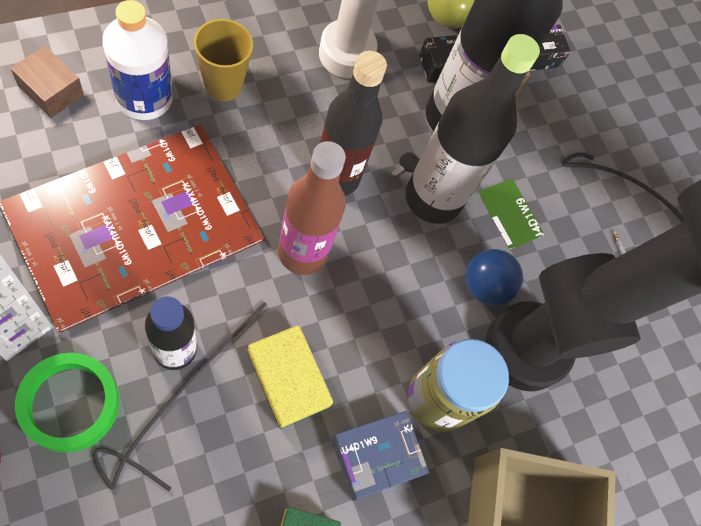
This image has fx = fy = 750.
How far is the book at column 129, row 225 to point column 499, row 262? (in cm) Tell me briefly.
Looks like 42.6 cm.
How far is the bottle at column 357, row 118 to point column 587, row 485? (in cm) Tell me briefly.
Looks like 46.3 cm.
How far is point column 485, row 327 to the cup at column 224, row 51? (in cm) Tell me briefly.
Looks like 46.7 cm.
